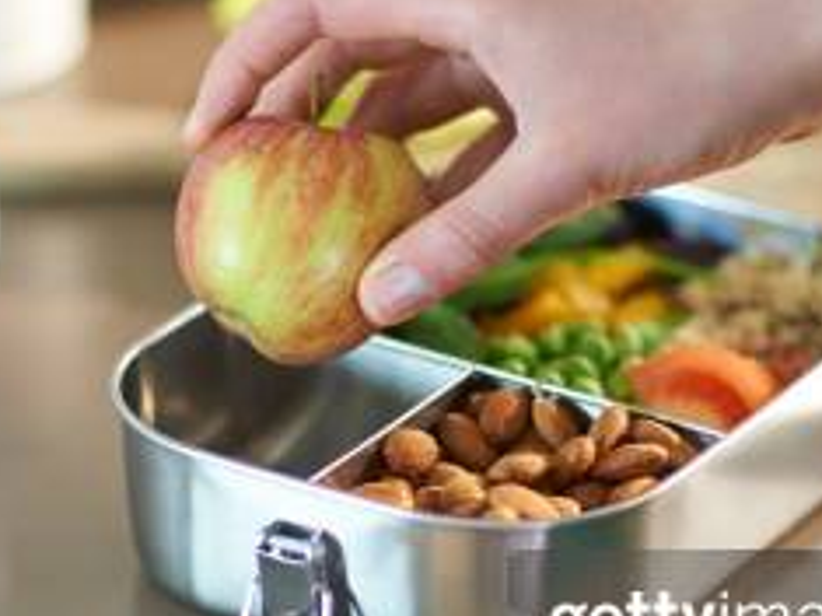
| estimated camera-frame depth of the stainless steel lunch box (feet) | 4 |
